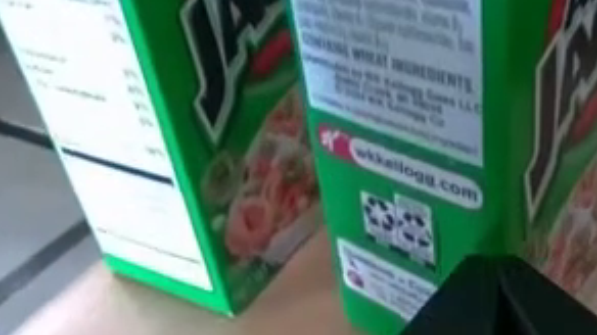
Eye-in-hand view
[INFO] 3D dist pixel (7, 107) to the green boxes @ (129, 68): 259.6 cm
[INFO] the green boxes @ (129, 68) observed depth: 13.1 cm
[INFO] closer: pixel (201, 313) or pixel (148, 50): Pixel (148, 50)
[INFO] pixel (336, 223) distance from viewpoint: 12.8 cm
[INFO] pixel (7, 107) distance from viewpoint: 253.8 cm
